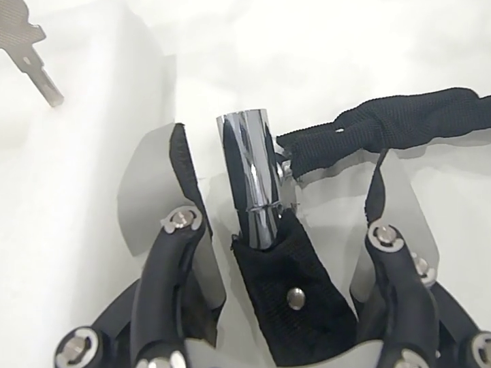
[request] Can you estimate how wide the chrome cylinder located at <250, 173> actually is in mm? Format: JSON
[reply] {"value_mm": 17}
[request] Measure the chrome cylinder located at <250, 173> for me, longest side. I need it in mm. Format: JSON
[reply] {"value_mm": 47}
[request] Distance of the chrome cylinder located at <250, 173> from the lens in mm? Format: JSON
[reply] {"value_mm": 110}
